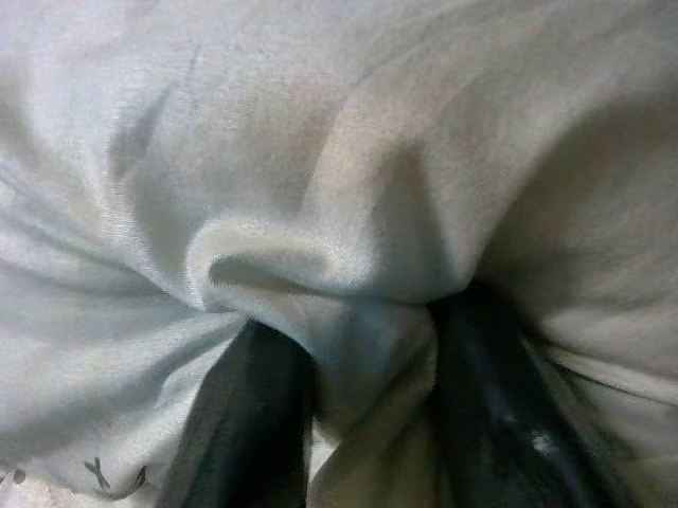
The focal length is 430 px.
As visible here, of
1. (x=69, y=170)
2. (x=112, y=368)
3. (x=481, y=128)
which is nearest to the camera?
(x=481, y=128)

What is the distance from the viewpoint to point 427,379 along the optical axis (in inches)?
3.01

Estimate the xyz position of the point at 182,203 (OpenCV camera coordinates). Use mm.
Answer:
(-25, -7, 70)

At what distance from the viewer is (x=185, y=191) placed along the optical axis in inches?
2.70

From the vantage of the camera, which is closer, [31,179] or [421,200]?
[421,200]

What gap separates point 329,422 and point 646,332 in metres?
0.05

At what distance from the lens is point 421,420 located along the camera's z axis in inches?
3.19

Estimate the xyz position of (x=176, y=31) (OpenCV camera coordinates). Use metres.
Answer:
(-0.025, -0.034, 0.067)

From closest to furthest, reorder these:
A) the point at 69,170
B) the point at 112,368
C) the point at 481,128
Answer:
the point at 481,128 < the point at 69,170 < the point at 112,368

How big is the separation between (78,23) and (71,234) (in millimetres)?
41

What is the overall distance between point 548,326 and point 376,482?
4.1cm

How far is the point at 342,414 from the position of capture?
7.5 cm

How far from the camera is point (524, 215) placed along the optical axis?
6.4cm

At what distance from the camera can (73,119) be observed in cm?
7.6

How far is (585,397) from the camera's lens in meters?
0.08

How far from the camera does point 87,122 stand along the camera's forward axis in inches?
2.89

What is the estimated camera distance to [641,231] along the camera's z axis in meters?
0.06

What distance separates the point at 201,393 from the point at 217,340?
0.103ft

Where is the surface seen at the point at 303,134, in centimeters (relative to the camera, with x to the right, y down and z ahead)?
(-0.5, -1.6, 6.1)

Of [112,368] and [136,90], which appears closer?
[136,90]

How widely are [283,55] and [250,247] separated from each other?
2.8 centimetres
